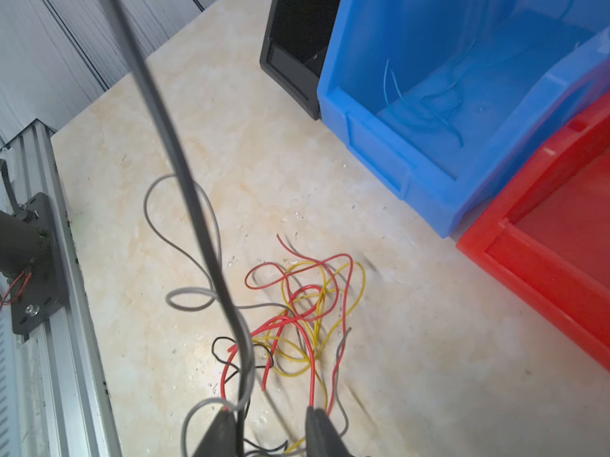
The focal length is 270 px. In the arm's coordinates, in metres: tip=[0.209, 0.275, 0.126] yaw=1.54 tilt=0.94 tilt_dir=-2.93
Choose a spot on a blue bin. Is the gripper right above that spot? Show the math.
Blue bin: at (454, 82)
Where the gripper would land: (322, 407)
Error right in the picture: about 0.141 m
Error up in the picture: about 0.255 m
Picture right, in the arm's axes = (cos(yaw), sin(yaw)) = (cos(1.54), sin(1.54)) = (0.031, 1.000)
Picture up, in the arm's axes = (-sin(yaw), cos(yaw)) = (-1.000, 0.031)
Move = error right * picture right + error up * picture up = 0.141 * (0.031, 1.000) + 0.255 * (-1.000, 0.031) = (-0.251, 0.149) m
Goal = tip + move = (0.209, 0.275) + (-0.251, 0.149) = (-0.042, 0.424) m
Distance to move = sqrt((-0.251)^2 + 0.149^2) = 0.292 m
Lined up (within 0.02 m)? 0.292 >= 0.02, so no
